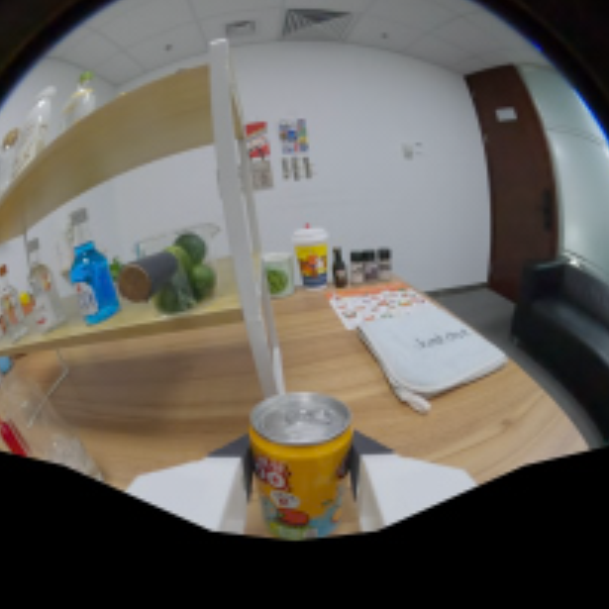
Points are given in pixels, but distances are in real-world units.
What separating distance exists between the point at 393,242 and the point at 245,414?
6.795ft

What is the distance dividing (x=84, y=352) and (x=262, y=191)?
1656 mm

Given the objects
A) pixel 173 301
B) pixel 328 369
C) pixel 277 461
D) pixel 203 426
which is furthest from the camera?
pixel 328 369

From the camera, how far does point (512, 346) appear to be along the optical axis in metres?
1.393

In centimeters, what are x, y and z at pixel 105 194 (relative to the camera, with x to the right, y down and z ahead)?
(-153.2, -86.9, 142.2)

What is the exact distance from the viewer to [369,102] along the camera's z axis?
1.587 metres

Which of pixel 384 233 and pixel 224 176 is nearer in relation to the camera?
pixel 224 176

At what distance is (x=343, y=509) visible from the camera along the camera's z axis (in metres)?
0.162

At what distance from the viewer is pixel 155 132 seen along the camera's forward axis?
0.173 m

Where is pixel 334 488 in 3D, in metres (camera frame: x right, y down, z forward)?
(0.015, 0.085, 0.097)

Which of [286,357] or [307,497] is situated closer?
[307,497]

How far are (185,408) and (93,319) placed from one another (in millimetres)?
180

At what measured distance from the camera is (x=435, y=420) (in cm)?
23.5

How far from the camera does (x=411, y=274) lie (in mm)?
2202

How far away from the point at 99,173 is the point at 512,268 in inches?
117.01

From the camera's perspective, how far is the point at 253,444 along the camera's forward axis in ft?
0.309

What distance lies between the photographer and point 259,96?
1481 millimetres

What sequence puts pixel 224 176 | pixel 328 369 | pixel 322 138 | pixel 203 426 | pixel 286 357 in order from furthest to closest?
pixel 322 138
pixel 286 357
pixel 328 369
pixel 203 426
pixel 224 176

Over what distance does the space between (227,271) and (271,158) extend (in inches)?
70.25

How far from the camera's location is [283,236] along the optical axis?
192.5 centimetres

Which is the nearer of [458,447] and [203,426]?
[458,447]

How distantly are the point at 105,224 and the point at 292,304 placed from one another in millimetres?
1824

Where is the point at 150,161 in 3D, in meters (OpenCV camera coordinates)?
(-0.207, -0.196, 0.266)
